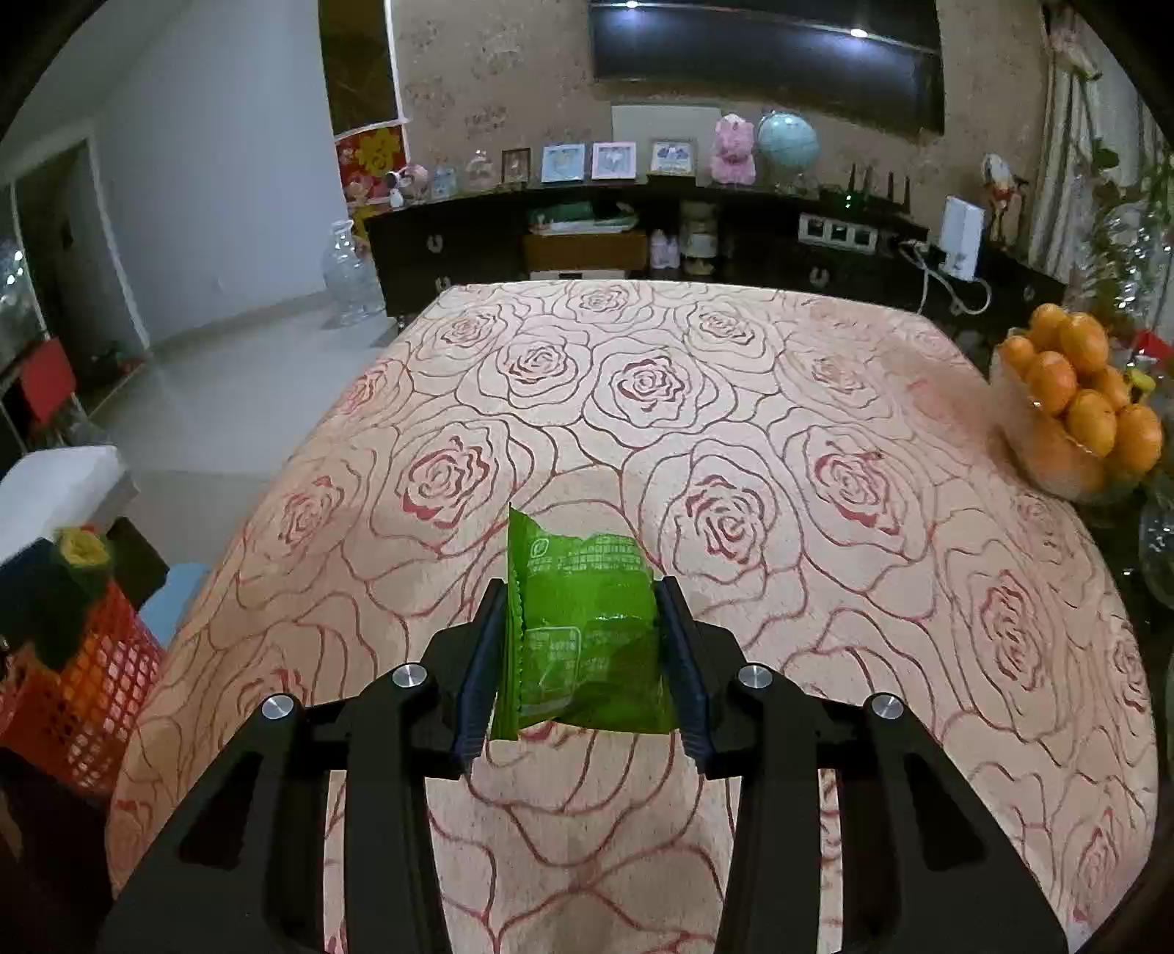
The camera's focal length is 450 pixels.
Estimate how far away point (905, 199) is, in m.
0.895
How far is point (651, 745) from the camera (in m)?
0.155
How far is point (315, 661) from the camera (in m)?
0.185
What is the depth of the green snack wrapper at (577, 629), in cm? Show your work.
Actual size ≈ 3.6 cm
Endpoints: (506, 623), (658, 636)
Apparent size = √((658 − 506)² + (636 − 623)²) = 153 px
Depth = focal length × actual size / apparent size = 450 × 3.6 / 153 = 10.6 cm
